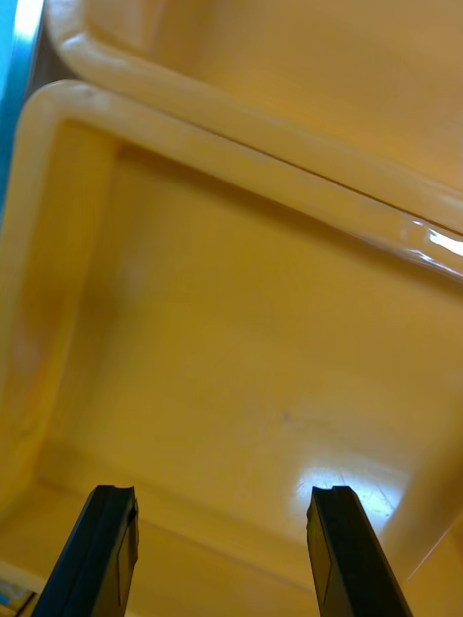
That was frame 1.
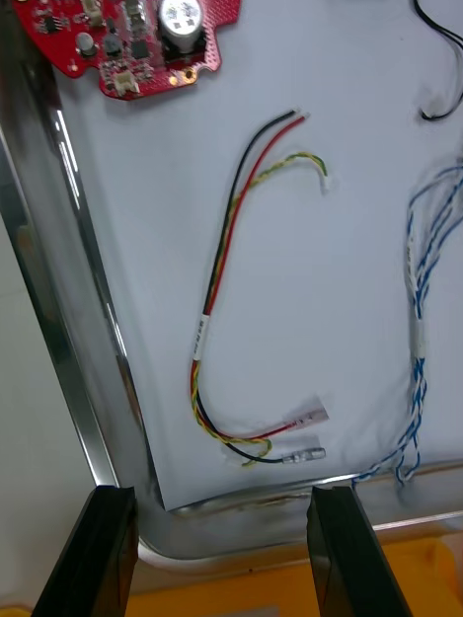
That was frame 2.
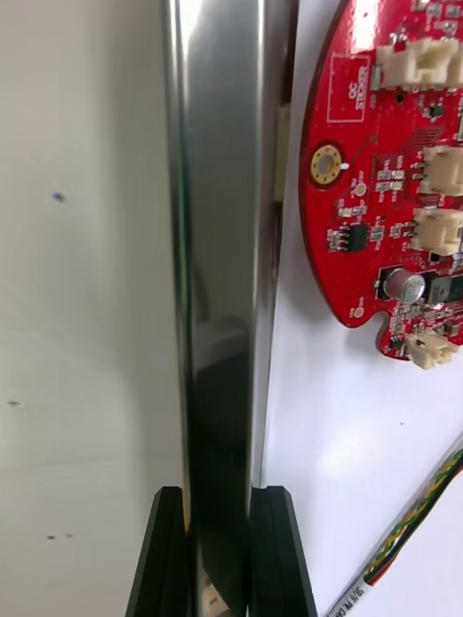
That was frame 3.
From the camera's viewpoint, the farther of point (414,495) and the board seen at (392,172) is point (414,495).
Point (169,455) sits 13.1 cm from the camera.
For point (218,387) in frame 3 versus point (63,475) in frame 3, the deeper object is point (63,475) in frame 3.
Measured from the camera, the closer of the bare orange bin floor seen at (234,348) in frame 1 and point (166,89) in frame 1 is point (166,89) in frame 1.
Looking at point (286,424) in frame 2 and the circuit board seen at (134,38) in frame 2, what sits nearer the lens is the circuit board seen at (134,38) in frame 2.
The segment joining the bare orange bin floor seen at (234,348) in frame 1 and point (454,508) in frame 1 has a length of 19.4 cm.
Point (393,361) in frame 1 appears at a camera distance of 24.5 cm.
